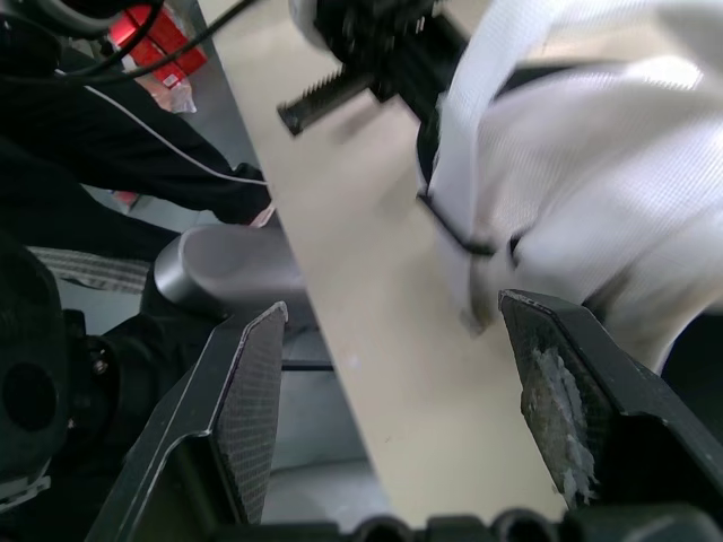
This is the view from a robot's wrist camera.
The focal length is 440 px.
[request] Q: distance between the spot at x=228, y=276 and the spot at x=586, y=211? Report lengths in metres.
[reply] 0.316 meters
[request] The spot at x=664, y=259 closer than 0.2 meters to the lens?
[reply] yes
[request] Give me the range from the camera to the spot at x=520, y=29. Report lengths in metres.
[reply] 0.099 meters
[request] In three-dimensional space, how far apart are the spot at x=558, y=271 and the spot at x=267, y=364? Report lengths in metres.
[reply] 0.070 meters
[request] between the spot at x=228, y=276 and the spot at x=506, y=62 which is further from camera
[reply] the spot at x=228, y=276
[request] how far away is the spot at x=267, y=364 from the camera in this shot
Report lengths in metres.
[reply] 0.087 meters
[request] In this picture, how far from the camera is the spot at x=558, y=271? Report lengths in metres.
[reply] 0.104 meters
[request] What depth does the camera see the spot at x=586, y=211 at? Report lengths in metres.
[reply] 0.098 meters
